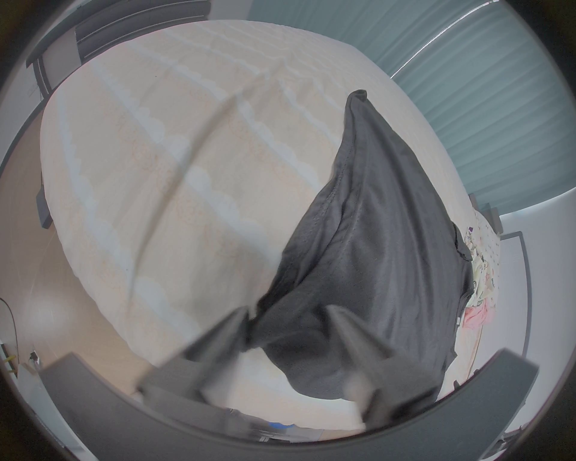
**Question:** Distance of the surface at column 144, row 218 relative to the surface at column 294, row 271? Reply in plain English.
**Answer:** Around 11.3 cm, point to point.

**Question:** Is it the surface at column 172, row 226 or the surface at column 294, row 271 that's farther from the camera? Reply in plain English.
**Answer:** The surface at column 294, row 271 is the more distant one.

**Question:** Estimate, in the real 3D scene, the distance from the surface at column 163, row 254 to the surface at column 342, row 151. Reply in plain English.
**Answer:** It comes to 19.9 cm.

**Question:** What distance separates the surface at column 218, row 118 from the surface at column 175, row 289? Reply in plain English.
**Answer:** Somewhere around 13.6 cm.

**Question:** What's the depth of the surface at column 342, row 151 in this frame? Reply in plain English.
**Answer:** Approximately 16.7 cm.

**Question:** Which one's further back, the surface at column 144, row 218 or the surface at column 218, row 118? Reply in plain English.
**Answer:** Farther: the surface at column 218, row 118

